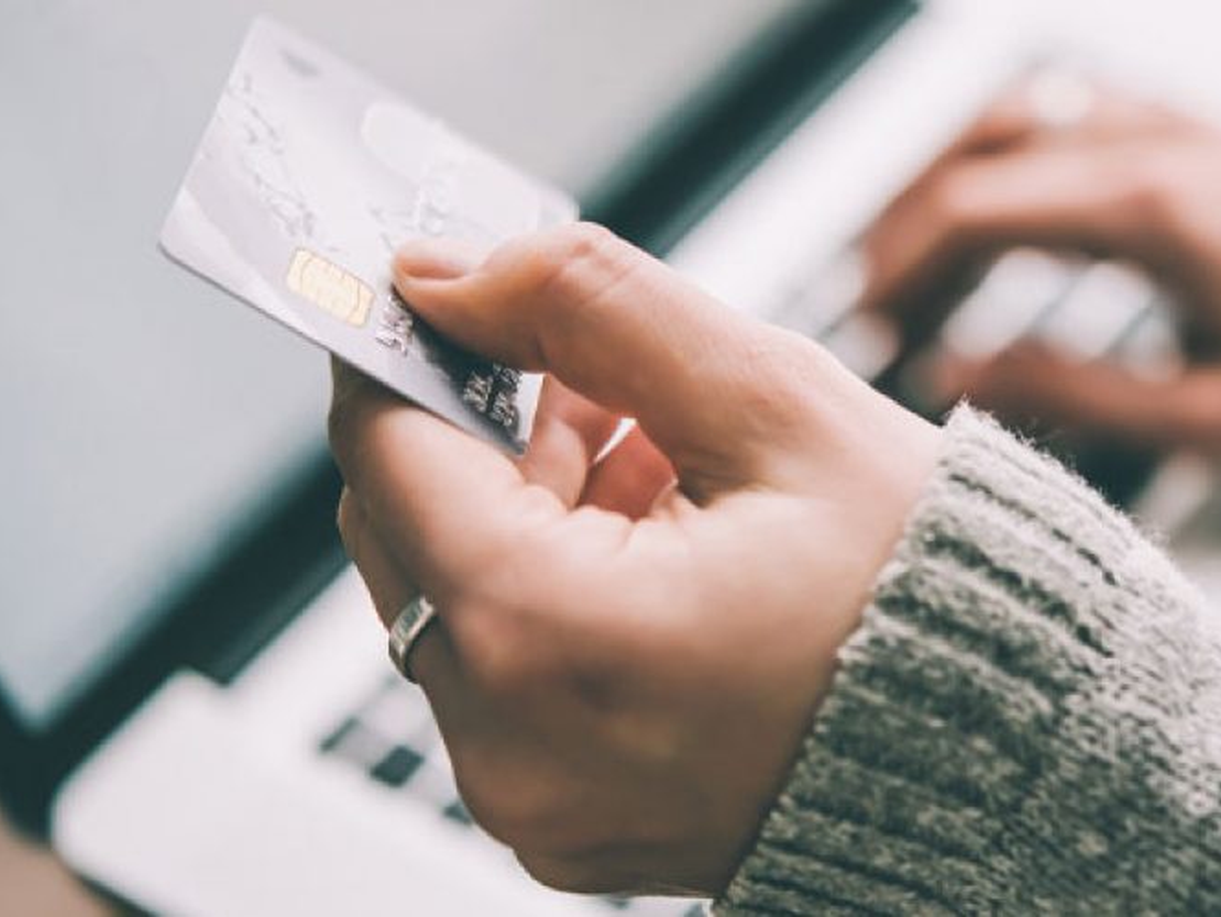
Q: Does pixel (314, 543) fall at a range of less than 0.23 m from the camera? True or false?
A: False
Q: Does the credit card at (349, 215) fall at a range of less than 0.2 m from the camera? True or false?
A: False
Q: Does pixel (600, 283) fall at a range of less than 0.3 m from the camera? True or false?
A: False
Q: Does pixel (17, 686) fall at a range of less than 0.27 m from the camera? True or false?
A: False
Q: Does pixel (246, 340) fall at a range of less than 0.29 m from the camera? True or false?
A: False
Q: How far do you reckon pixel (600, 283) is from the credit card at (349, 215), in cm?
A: Approx. 6.0 cm
